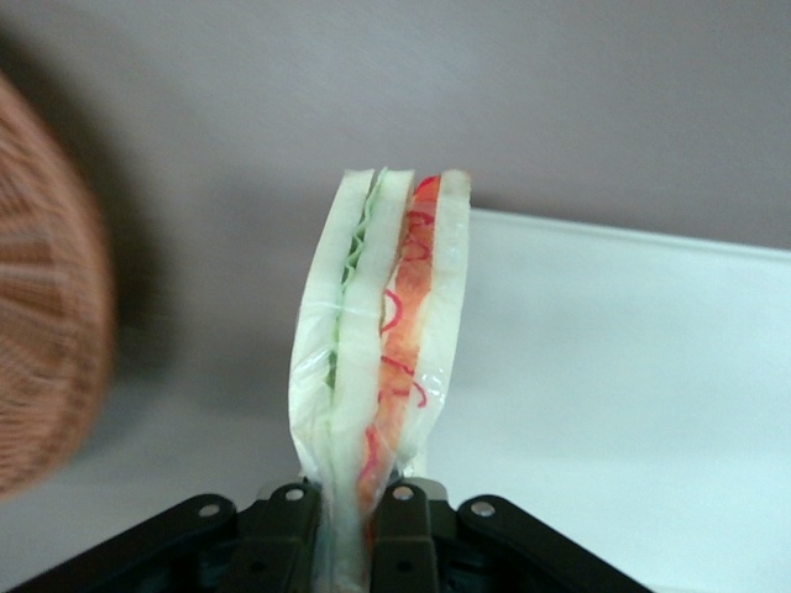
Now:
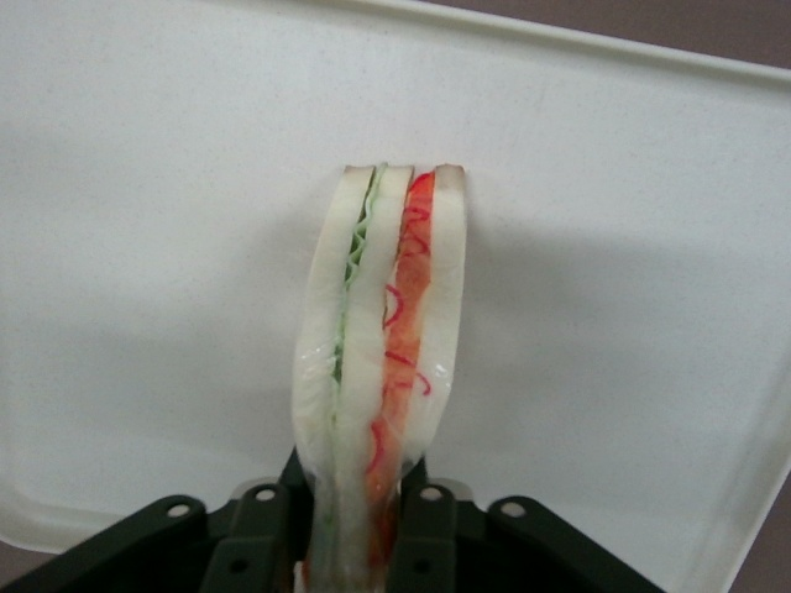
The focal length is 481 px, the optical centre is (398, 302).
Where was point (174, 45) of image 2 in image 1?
[567, 260]
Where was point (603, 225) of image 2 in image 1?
out of view
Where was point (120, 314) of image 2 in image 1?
[488, 426]
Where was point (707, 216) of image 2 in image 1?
out of view
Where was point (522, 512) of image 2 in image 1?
on the gripper
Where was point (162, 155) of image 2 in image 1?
[543, 326]
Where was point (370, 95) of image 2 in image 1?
[695, 288]
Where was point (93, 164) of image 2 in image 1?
[493, 333]
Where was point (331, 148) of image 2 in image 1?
[662, 320]
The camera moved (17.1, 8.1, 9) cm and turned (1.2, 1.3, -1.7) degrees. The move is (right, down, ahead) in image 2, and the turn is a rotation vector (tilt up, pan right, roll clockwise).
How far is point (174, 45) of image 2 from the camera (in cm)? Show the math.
In image 1: (567, 260)
Lens distortion: small
With the camera's turn undone = (567, 260) rotated by (-1.2, -1.3, 1.7) degrees = (556, 275)
Shift in x = 556 - 174 = 382 px
Pixels from centre = 556 - 398 = 158 px
Depth = (focal length × move right - pixels from centre × move ahead) / shift = (481 × 17.1 - 158 × 9) / 382 = (8225.1 - 1422) / 382 = 6803.1 / 382 = 17.8 cm
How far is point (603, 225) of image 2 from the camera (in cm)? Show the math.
In image 1: out of view, so can't triangulate
Depth ≈ 19.3 cm
